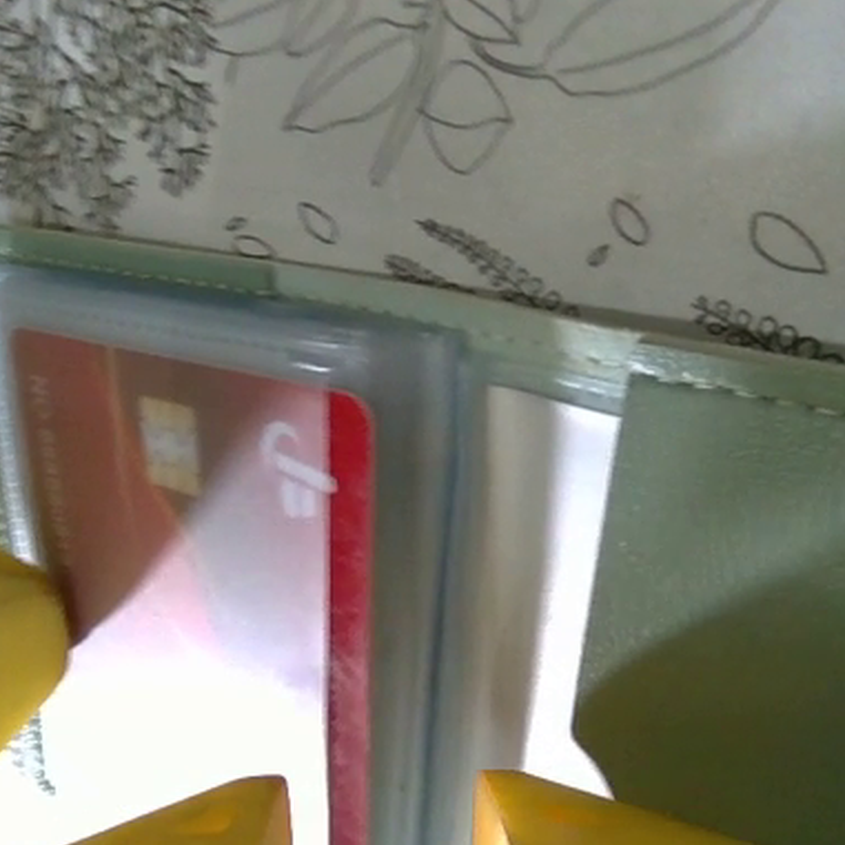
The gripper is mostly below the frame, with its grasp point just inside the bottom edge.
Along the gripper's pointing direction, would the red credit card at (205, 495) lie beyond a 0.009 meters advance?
Yes.
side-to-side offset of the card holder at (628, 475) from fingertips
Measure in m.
0.022 meters to the right.
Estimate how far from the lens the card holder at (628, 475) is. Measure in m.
Around 0.080 meters.
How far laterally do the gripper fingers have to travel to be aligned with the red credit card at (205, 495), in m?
0.020 meters to the left.
